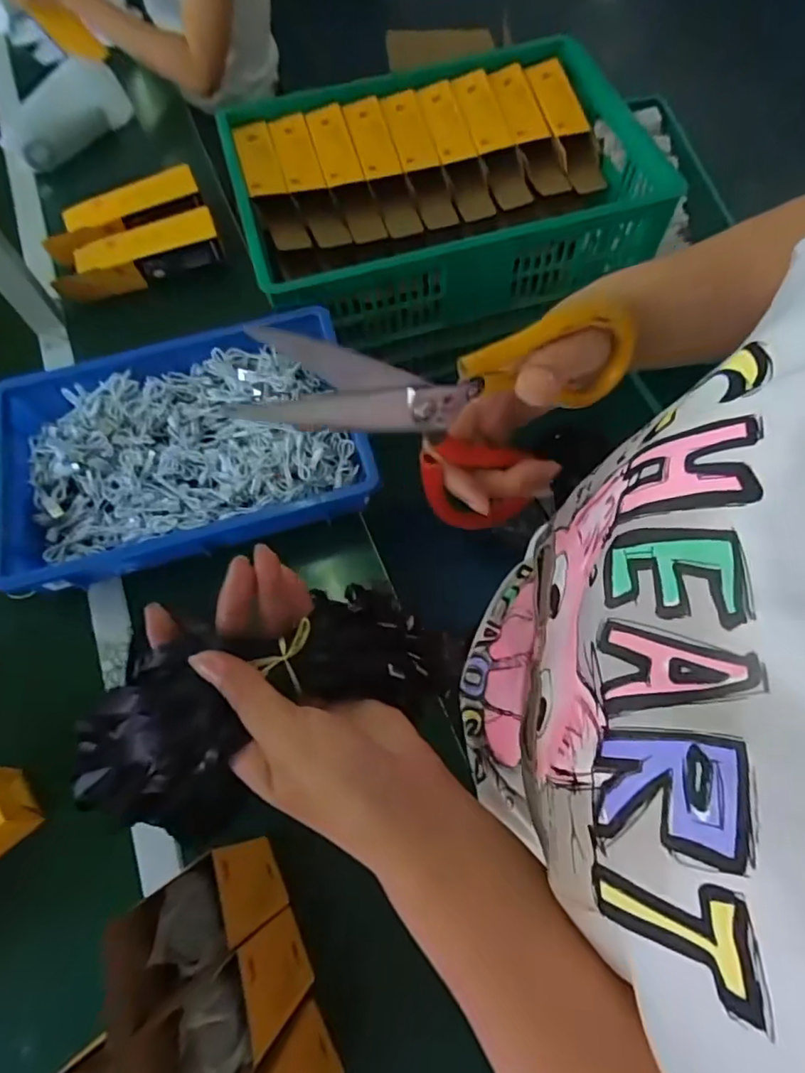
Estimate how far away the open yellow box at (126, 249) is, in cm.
83.8
